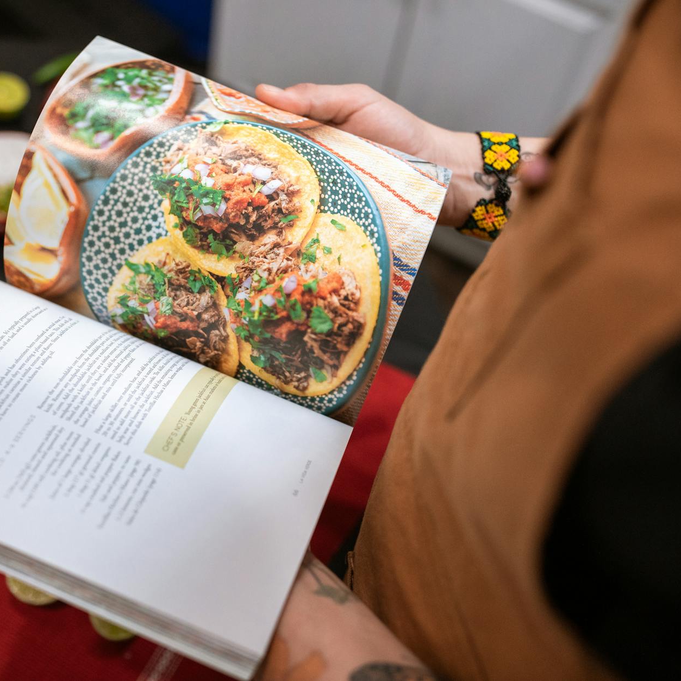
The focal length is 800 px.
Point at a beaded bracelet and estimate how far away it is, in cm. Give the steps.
Location: (497, 178)
Opposite edges: (483, 238), (504, 133)
Size in the image = sqrt((504 - 483)**2 + (238 - 133)**2) = 107 px
Real size ~ 6.9 cm
Depth = focal length * real size / size in the image = 800 * 6.9 / 107 = 51.6 cm
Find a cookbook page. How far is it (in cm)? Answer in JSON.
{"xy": [93, 465], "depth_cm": 34.1}
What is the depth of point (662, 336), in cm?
20.9
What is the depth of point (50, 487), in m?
0.334
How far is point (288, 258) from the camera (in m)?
0.388
